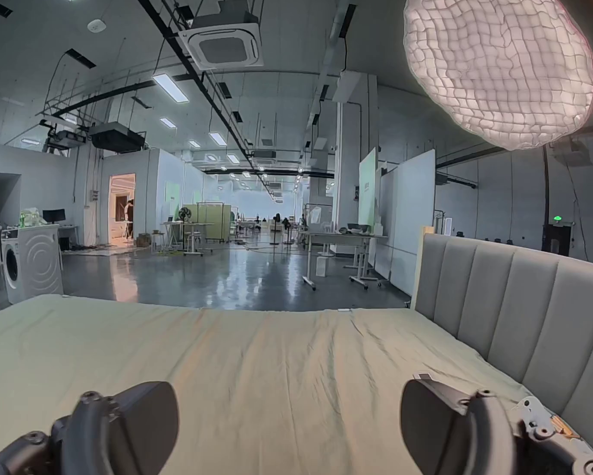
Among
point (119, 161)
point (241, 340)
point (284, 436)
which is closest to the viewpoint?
point (284, 436)

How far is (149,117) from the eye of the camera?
6.12 metres

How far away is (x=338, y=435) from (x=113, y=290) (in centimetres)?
334.8

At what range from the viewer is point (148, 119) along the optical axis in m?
6.13

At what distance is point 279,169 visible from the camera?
743.6 cm

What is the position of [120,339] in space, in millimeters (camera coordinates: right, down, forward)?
(-548, 297, 583)

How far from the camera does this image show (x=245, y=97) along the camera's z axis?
21.584ft

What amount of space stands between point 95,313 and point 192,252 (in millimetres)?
4674

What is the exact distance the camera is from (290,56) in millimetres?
4975

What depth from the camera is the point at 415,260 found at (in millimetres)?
2731

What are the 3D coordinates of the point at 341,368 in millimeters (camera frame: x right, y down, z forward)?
(118, 331, 557)

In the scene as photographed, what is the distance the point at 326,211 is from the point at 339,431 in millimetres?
6966

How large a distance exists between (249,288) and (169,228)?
14.433ft

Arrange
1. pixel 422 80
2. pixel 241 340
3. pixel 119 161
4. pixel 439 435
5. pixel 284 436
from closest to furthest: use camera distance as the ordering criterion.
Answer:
1. pixel 439 435
2. pixel 284 436
3. pixel 241 340
4. pixel 422 80
5. pixel 119 161

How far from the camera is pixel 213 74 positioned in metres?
5.52

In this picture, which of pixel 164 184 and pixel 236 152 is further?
pixel 236 152

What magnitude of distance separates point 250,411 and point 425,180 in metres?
2.88

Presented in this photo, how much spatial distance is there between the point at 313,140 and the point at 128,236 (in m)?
6.37

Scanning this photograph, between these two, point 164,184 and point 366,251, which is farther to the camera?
point 164,184

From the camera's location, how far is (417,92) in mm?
5820

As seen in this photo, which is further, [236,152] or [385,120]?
[236,152]

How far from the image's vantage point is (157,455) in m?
0.05

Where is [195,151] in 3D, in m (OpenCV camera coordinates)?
(-3.319, -2.954, 7.462)
